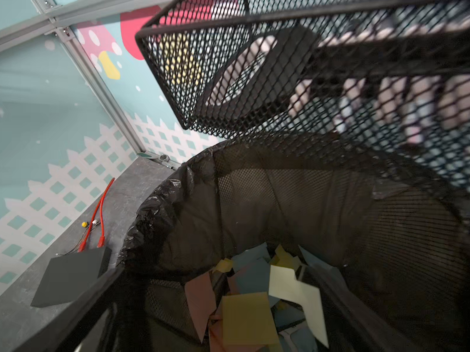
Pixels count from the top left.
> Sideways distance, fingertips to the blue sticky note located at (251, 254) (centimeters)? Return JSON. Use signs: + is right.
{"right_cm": 6.8}
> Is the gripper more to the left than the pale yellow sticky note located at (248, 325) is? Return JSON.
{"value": true}
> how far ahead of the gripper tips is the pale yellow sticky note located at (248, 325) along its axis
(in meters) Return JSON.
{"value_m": 0.106}
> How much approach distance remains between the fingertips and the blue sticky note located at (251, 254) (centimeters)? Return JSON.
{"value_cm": 20.8}
